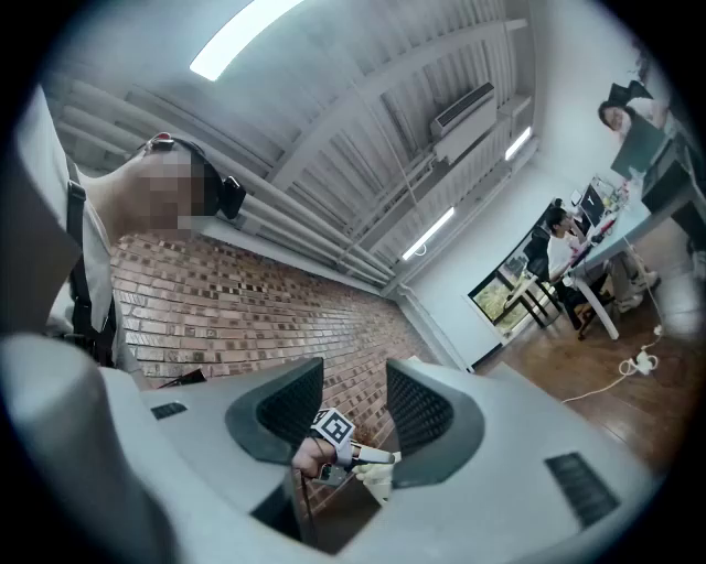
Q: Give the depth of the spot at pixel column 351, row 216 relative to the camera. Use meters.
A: 2.2 meters
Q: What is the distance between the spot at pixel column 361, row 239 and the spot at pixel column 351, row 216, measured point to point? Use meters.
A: 0.4 meters
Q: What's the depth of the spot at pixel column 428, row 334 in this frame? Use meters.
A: 3.1 meters
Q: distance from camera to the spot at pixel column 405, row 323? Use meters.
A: 3.1 meters
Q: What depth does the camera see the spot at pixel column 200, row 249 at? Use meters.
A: 0.9 meters
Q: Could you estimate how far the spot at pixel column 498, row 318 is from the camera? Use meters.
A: 2.6 meters
